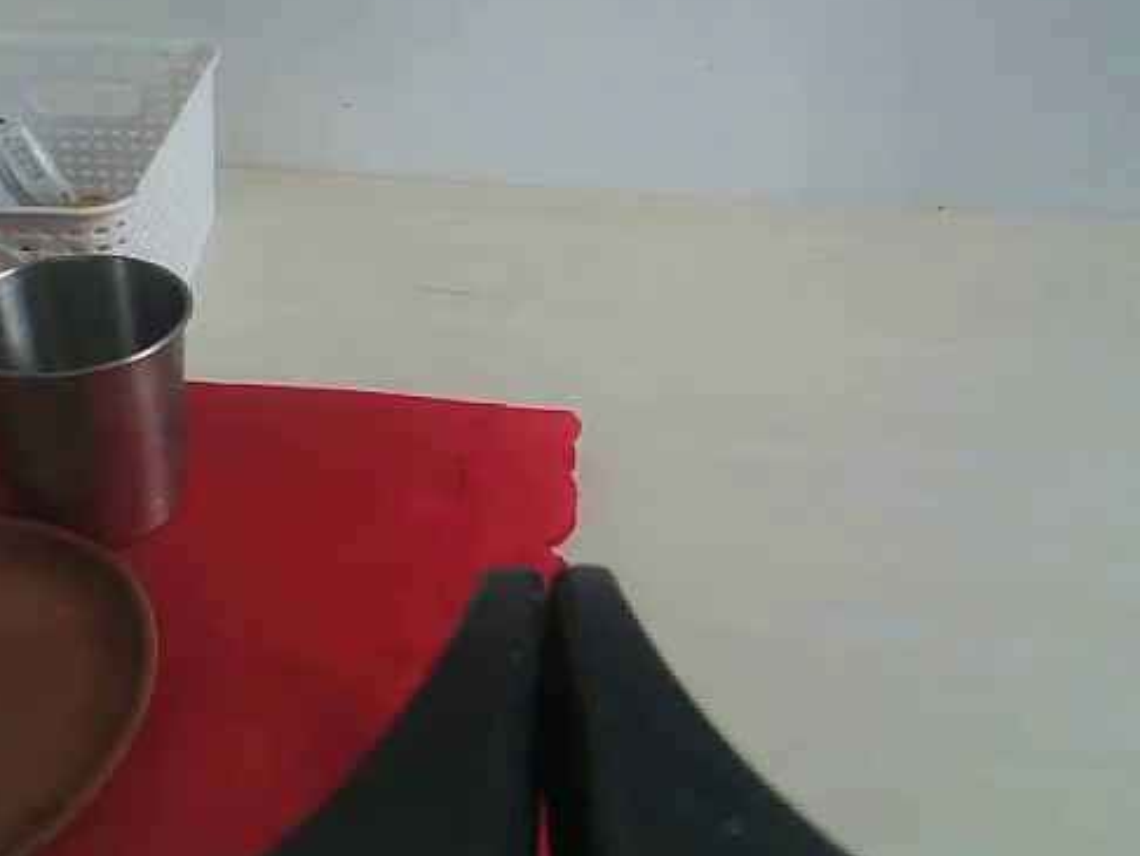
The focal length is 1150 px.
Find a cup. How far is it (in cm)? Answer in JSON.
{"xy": [66, 345], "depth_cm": 41.7}
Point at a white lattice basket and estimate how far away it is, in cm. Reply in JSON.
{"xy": [118, 106], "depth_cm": 62.5}
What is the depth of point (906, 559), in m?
0.427
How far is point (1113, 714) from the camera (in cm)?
36.9
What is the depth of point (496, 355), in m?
0.534
